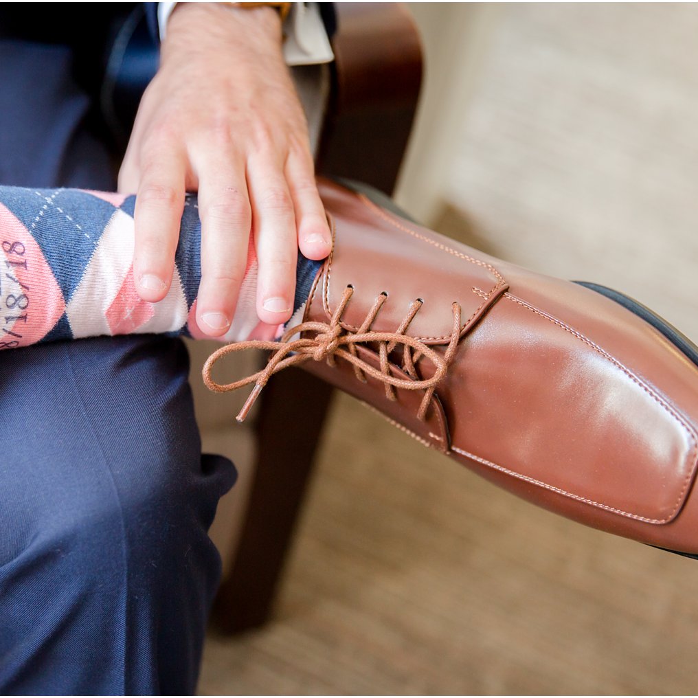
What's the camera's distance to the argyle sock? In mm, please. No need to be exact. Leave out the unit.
478
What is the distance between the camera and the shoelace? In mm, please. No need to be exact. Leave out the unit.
522
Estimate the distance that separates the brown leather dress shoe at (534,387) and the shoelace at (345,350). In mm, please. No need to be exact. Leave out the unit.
88
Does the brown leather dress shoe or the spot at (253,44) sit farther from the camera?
spot at (253,44)
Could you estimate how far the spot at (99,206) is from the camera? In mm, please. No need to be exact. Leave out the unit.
500
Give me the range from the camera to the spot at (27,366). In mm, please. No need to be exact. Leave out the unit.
481
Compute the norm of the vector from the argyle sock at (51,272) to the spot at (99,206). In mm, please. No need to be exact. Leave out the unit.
41
